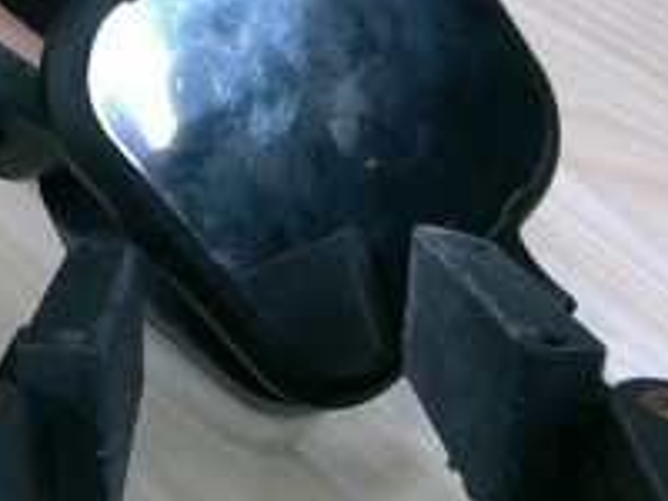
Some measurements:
Between the spot at pixel (x=88, y=45) and the spot at pixel (x=131, y=359), the nearer to the camera turns out to be the spot at pixel (x=131, y=359).
Relative to the camera, the spot at pixel (x=479, y=11) sits at a depth of 132 mm.
Looking through the camera, the spot at pixel (x=318, y=108) is about 123 mm away.
Of the spot at pixel (x=81, y=485) and the spot at pixel (x=422, y=215), the shallower in depth is the spot at pixel (x=81, y=485).
The spot at pixel (x=212, y=151) has a depth from the camera of 116 mm.
Measured in 3D, the distance from the spot at pixel (x=212, y=151) to the spot at pixel (x=318, y=108) is 20 mm.
